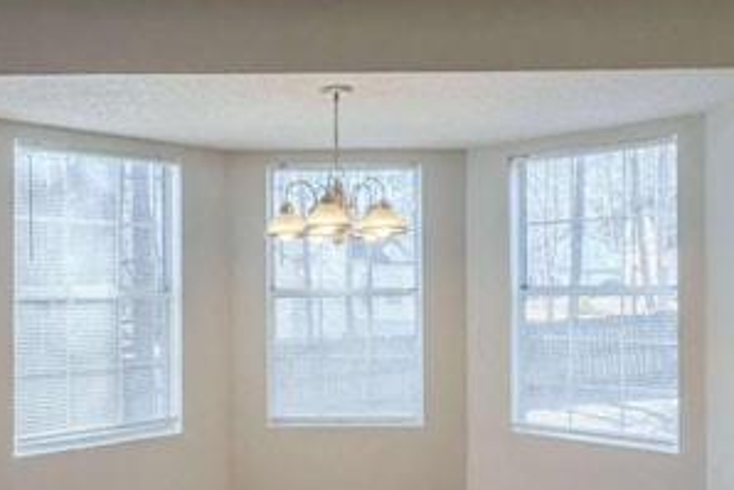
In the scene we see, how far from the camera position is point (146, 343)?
445cm

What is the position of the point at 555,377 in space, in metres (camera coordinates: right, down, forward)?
(1.03, 0.74, 4.46)

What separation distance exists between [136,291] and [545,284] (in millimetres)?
2247

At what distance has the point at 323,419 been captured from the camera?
4774 mm

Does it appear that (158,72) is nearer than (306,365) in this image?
Yes

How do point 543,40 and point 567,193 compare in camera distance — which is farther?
point 567,193

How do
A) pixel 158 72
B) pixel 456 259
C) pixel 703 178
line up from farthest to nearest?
pixel 456 259 > pixel 703 178 > pixel 158 72

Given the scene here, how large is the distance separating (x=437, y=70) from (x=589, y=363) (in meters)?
1.94

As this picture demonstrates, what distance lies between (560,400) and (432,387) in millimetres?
756

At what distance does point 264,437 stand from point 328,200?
1.88m

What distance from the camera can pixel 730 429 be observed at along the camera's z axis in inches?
143

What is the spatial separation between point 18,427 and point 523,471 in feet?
8.78

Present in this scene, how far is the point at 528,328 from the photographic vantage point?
4.58m

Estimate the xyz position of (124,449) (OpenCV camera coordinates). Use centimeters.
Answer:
(-130, 110, 425)

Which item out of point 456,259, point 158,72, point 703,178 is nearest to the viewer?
point 158,72

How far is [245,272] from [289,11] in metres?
1.91

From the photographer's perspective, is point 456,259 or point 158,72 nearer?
point 158,72

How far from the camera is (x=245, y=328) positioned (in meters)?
4.75

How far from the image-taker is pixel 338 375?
481cm

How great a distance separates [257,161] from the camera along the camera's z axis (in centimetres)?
481

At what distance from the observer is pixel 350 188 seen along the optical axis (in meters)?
4.88

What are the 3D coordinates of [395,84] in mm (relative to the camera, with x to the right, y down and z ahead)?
(113, -648, 3412)

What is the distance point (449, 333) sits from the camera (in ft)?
15.7
